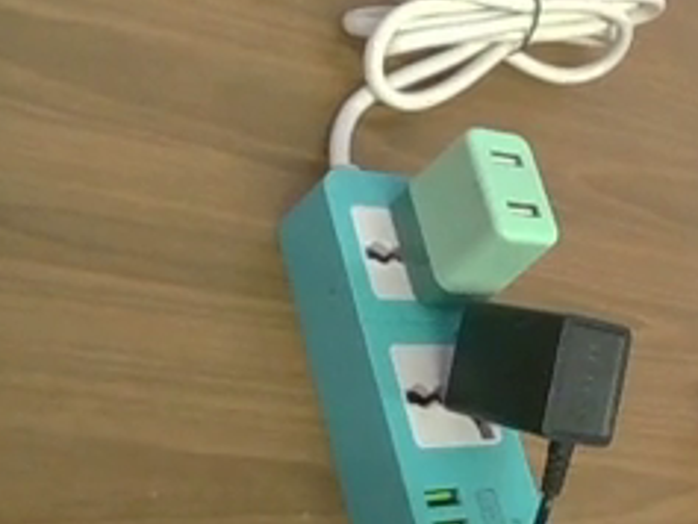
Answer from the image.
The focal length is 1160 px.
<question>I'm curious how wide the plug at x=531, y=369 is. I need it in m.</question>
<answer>0.032 m</answer>
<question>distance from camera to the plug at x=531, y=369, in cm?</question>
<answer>31.8 cm, roughly.</answer>
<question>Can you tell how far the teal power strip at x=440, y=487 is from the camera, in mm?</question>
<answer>It's about 334 mm away.</answer>
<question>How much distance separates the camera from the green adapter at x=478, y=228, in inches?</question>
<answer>The green adapter at x=478, y=228 sits about 13.4 in away.</answer>
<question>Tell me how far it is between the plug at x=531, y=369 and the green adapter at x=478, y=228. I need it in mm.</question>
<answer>Straight line: 48 mm.</answer>
